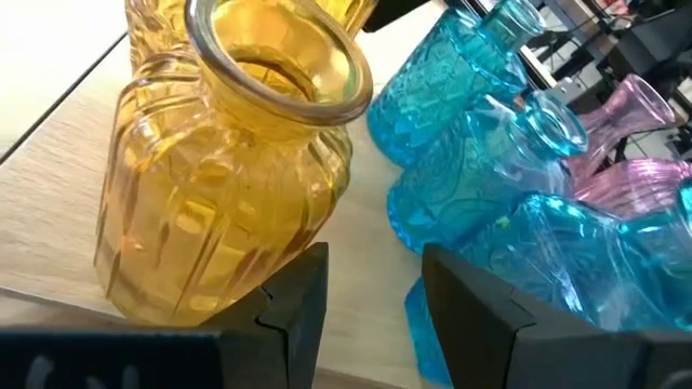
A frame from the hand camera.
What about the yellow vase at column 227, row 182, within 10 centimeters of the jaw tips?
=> yes
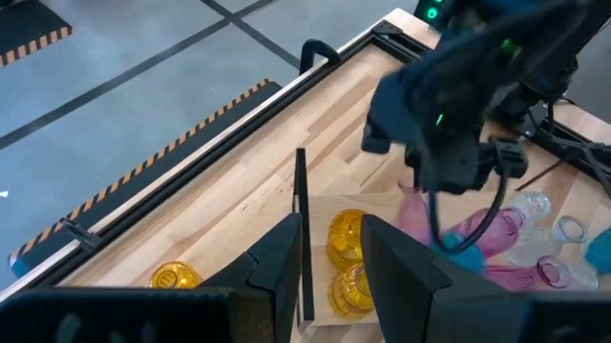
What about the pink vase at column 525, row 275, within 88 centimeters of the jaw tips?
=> yes
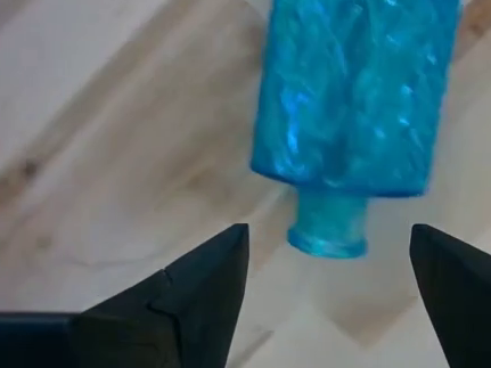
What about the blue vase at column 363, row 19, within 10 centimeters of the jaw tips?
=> yes
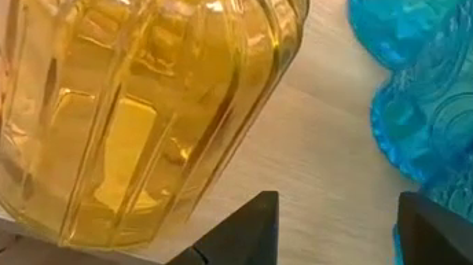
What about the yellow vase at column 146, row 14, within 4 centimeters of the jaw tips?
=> no
